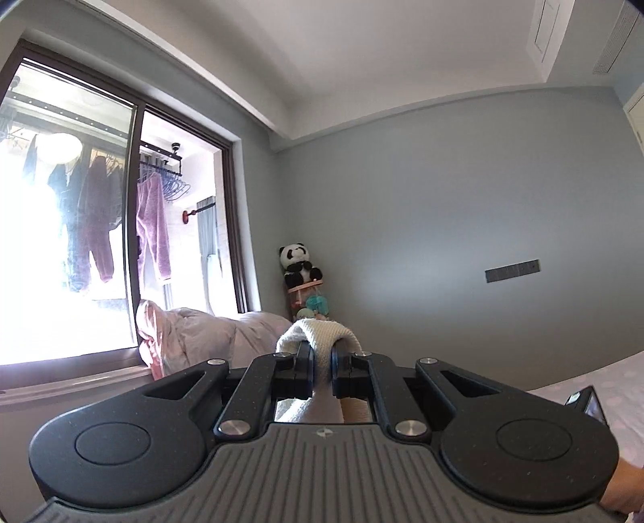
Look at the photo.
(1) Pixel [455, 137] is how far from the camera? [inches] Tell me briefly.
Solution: From the viewpoint of this photo, pixel [455, 137] is 80.1 in away.
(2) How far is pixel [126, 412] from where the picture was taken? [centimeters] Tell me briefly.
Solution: Pixel [126, 412] sits 5.7 cm from the camera.
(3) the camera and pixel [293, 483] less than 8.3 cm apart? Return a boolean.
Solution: true
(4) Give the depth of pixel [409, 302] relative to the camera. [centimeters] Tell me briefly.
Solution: The range from the camera to pixel [409, 302] is 212.1 cm.
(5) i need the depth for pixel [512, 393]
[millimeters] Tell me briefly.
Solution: The z-distance from the camera to pixel [512, 393] is 65 mm.
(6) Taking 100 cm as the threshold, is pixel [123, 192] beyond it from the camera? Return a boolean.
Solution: true
